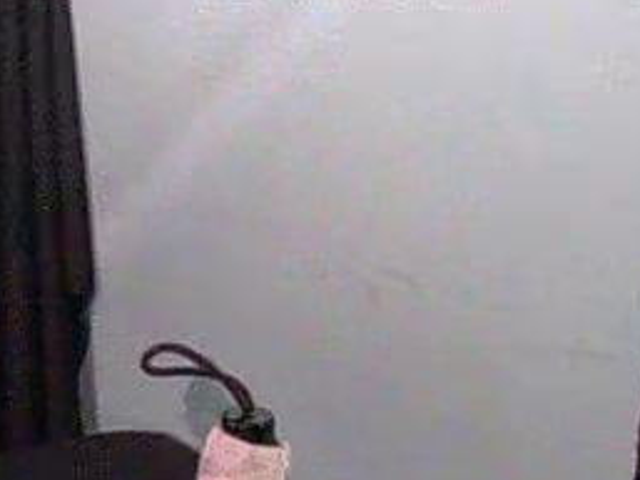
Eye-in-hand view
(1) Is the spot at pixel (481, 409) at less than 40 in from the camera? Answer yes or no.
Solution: yes
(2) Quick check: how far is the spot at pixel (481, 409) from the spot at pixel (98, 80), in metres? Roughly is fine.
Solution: around 0.48 m
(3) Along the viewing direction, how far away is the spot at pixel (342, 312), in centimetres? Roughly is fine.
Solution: around 63 cm
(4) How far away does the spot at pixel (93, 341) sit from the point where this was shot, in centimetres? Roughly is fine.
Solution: around 93 cm
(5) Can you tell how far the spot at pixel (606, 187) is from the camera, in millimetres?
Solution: around 477 mm
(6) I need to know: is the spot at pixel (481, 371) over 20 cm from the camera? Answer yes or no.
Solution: yes
